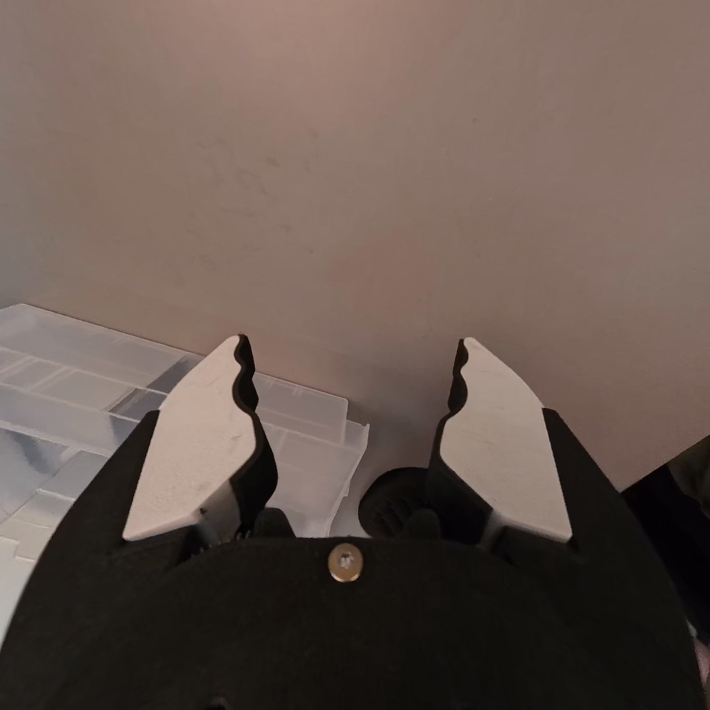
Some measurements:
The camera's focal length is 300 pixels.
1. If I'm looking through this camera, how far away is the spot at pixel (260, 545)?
5.2 centimeters, roughly.
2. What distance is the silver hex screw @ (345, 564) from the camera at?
The silver hex screw @ (345, 564) sits about 5.2 centimeters away.
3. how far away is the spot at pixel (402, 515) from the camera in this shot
The camera is 29.0 centimeters from the spot at pixel (402, 515).
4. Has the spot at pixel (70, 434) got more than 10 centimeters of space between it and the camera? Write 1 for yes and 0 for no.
1
